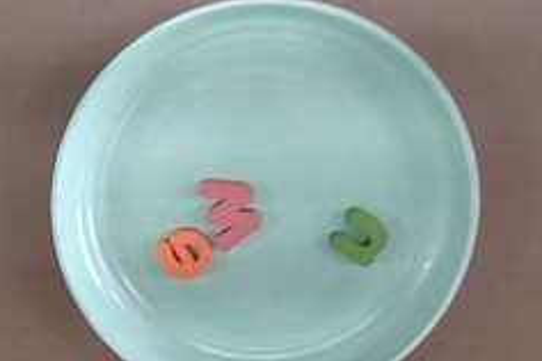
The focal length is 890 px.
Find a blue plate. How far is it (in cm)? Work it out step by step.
Location: (291, 99)
Opposite edges: (53, 203), (476, 203)
Span in pixels = 476 - 53 = 423 px
True span ≈ 19.7 cm
Depth = focal length · true span / span in pixels = 890 · 19.7 / 423 = 41.4 cm
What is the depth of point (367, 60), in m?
0.405
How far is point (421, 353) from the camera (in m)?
0.465
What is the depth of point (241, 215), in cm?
43.0
